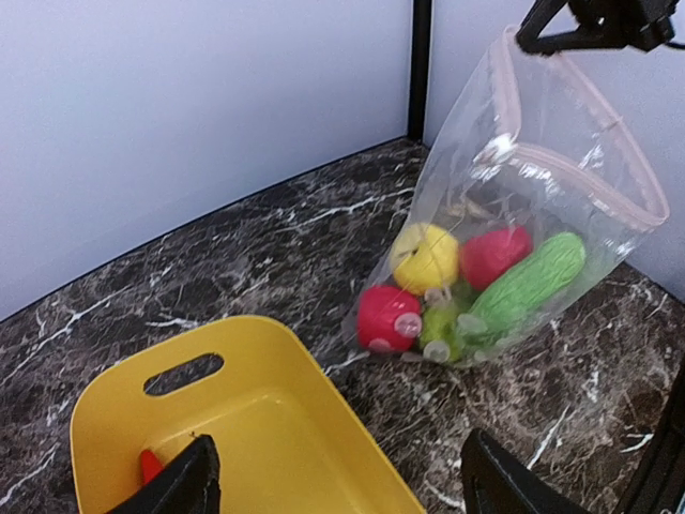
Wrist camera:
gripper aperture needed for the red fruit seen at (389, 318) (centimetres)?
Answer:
6.1 centimetres
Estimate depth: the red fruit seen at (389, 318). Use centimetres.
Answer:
33.7 centimetres
